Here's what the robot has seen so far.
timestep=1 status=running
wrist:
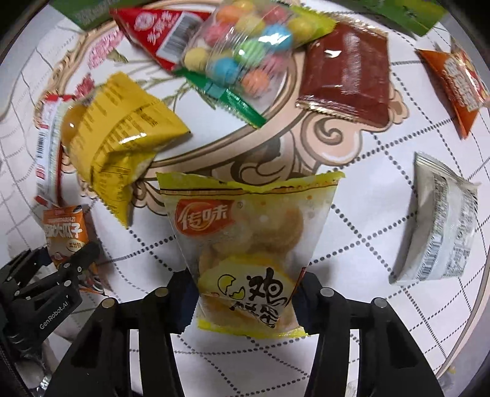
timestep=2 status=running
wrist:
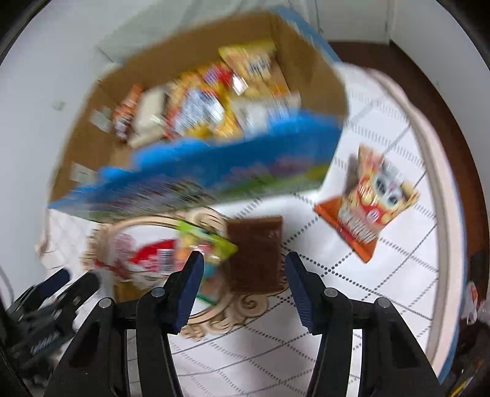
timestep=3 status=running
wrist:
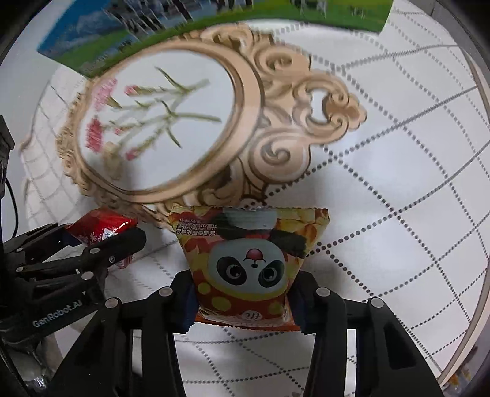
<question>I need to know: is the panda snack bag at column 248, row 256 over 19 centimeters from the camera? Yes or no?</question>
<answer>no</answer>
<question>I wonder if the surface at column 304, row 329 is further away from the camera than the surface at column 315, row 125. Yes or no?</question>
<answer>no</answer>
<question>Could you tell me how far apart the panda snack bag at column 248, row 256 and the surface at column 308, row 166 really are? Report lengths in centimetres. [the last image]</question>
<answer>7.0 centimeters or so.</answer>
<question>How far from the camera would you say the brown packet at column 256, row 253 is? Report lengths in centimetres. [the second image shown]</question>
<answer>The brown packet at column 256, row 253 sits about 19.6 centimeters away.</answer>
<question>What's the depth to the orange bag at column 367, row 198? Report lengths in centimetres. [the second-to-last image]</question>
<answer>14.6 centimeters from the camera.</answer>
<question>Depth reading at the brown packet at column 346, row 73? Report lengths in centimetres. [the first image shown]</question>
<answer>Somewhere near 7.2 centimeters.</answer>
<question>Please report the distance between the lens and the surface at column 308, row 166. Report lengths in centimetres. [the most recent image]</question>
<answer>Its depth is about 11.3 centimeters.</answer>
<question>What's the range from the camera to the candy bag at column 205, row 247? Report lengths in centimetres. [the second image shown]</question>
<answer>Its depth is about 20.4 centimeters.</answer>
